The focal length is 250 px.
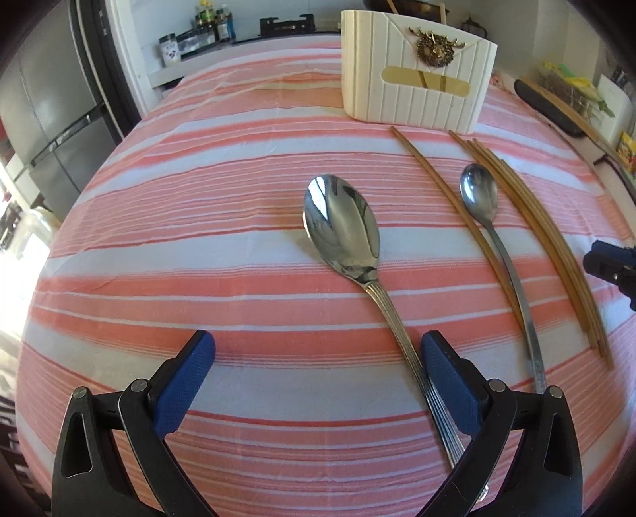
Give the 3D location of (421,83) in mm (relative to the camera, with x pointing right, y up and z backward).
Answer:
(102, 175, -175)

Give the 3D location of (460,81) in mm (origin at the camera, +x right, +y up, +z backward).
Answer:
(143, 180, -161)

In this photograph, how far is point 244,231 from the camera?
149mm

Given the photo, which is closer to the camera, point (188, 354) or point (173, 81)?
point (188, 354)

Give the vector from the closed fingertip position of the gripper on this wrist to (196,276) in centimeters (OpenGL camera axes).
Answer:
(-7.0, 2.7, -0.3)

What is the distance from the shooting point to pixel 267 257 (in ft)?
0.45

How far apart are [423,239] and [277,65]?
500mm

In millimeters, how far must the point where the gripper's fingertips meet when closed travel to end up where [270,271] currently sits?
39

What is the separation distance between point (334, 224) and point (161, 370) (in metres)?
0.11

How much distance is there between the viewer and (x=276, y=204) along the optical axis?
0.525 feet

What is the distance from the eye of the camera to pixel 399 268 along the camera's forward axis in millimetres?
131

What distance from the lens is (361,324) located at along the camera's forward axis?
0.12m

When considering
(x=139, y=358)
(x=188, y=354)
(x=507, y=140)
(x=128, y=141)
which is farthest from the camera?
(x=128, y=141)

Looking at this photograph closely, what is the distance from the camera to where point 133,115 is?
0.48m

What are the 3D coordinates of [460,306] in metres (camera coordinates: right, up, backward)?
(0.078, -0.023, -0.116)

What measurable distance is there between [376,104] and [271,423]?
0.880 ft

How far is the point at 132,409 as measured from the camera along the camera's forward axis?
0.05 meters

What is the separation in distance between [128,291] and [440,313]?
192 mm

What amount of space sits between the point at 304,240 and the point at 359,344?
0.222 feet

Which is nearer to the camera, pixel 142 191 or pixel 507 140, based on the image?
pixel 142 191

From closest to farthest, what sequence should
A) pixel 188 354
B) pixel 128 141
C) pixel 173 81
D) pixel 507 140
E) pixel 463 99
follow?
1. pixel 188 354
2. pixel 463 99
3. pixel 507 140
4. pixel 128 141
5. pixel 173 81

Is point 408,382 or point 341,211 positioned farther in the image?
point 341,211

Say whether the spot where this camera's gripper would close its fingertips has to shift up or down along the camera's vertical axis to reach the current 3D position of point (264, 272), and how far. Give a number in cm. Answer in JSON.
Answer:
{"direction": "up", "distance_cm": 3.0}

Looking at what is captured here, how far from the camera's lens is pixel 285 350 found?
0.360ft

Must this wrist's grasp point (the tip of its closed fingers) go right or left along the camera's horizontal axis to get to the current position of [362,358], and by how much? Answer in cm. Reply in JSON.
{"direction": "right", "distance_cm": 2.2}

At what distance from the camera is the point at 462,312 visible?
11.4cm

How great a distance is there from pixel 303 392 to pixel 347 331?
0.04 m
